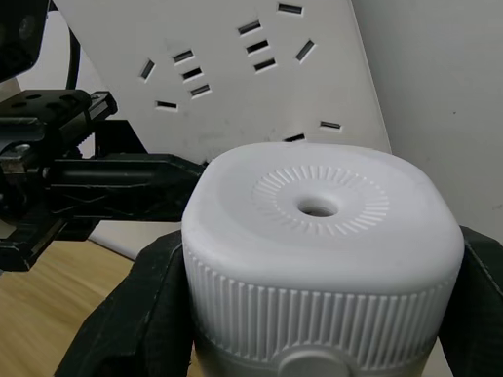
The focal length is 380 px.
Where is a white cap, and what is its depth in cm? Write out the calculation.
Pixel: (323, 249)
Opposite edges: (189, 273), (450, 291)
Size in the image = √((450 − 189)² + (291 − 273)²) = 262 px
Actual size ≈ 4.8 cm
Distance = focal length × actual size / size in the image = 380 × 4.8 / 262 = 7.0 cm
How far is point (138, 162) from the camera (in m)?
0.136
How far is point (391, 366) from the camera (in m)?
0.071
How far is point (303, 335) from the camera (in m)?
0.066
